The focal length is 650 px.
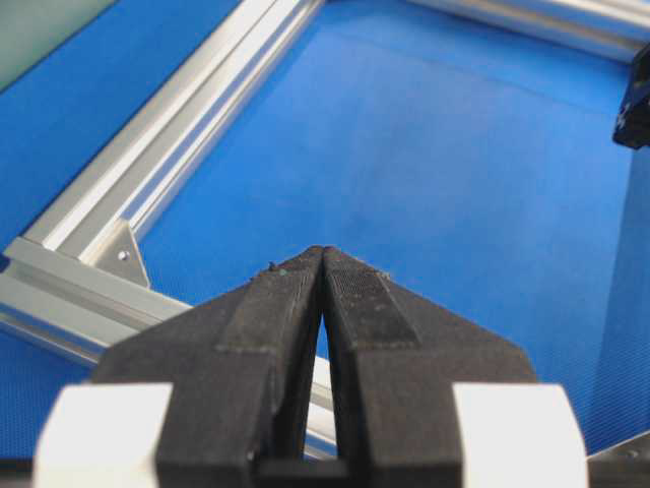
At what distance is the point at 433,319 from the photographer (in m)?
0.09

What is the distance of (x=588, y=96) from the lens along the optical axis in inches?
15.37

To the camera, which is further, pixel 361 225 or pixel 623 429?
pixel 361 225

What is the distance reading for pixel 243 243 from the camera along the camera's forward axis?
1.002ft

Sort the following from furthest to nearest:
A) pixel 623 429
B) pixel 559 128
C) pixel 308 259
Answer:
1. pixel 559 128
2. pixel 623 429
3. pixel 308 259

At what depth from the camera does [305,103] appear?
1.222 feet

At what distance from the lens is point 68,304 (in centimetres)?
26.1

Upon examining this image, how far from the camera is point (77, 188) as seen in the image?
30.6cm

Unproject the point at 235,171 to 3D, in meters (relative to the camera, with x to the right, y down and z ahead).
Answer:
(-0.041, -0.035, 0.335)

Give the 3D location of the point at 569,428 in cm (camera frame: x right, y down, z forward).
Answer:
(2.6, 1.9, 6.4)

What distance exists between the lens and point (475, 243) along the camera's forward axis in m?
0.31

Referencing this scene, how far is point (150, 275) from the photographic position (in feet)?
0.96

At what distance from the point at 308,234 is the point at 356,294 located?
8.05 inches

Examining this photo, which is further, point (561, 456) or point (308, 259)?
point (308, 259)

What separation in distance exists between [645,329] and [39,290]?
0.865 feet

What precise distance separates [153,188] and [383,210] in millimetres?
114

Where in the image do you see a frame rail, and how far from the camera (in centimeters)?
(172,123), 33.1 centimeters

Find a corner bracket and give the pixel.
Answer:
[128, 254]

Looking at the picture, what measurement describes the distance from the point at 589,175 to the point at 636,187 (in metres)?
0.03
